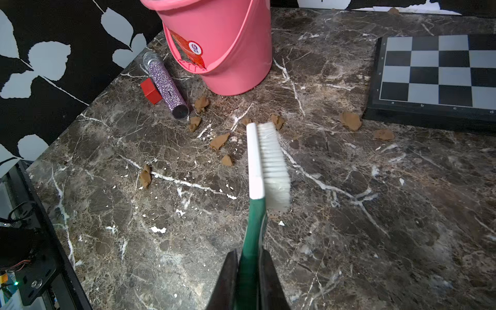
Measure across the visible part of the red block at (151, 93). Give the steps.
True size ≈ 6.1 cm
Edge pixels: (144, 81), (157, 102)
Size in the image = √((157 - 144)² + (102 - 81)²) = 25 px
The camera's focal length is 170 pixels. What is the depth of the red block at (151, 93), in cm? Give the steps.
Depth = focal length · true size / size in the image = 170 · 6.1 / 25 = 41.5 cm
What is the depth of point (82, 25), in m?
0.493
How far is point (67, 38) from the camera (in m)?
0.478
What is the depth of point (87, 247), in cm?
31.3
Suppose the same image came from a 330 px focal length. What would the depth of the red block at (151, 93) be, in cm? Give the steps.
Depth = focal length · true size / size in the image = 330 · 6.1 / 25 = 80.5 cm
